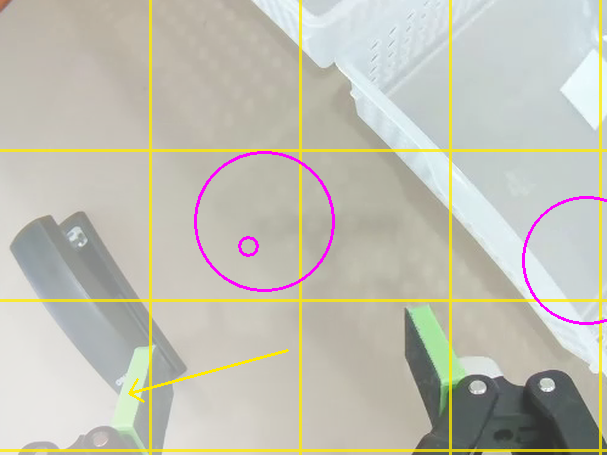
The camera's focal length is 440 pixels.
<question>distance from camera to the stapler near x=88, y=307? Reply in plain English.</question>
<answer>The camera is separated from the stapler near x=88, y=307 by 0.204 meters.</answer>
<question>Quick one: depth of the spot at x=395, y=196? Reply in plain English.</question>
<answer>From where the picture was taken, the spot at x=395, y=196 is about 0.246 meters away.</answer>
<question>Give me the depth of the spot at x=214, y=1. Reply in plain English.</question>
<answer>The distance between the lens and the spot at x=214, y=1 is 0.262 meters.</answer>
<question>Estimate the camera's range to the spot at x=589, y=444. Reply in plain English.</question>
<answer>Relative to the camera, the spot at x=589, y=444 sits at a depth of 0.069 meters.</answer>
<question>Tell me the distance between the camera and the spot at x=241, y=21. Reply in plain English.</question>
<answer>Along the camera's viewing axis, the spot at x=241, y=21 is 0.260 meters out.</answer>
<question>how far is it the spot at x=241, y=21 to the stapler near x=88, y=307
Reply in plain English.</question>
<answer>From the spot at x=241, y=21 to the stapler near x=88, y=307 it is 0.195 meters.</answer>
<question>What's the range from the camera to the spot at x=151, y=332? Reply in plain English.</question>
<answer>In camera coordinates, the spot at x=151, y=332 has a depth of 0.243 meters.</answer>
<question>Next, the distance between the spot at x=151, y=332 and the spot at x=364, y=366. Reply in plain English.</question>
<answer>Measured point to point, the spot at x=151, y=332 and the spot at x=364, y=366 are 0.124 meters apart.</answer>
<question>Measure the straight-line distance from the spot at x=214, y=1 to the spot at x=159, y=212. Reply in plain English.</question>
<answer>Straight-line distance, the spot at x=214, y=1 to the spot at x=159, y=212: 0.144 meters.</answer>
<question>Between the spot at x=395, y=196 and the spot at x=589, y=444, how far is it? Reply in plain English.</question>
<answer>As the crow flies, the spot at x=589, y=444 to the spot at x=395, y=196 is 0.187 meters.</answer>
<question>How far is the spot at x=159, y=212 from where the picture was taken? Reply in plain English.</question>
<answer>Measured from the camera, the spot at x=159, y=212 is 0.254 meters away.</answer>
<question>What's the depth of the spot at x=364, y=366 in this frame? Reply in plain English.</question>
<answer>The camera depth at the spot at x=364, y=366 is 0.240 meters.</answer>
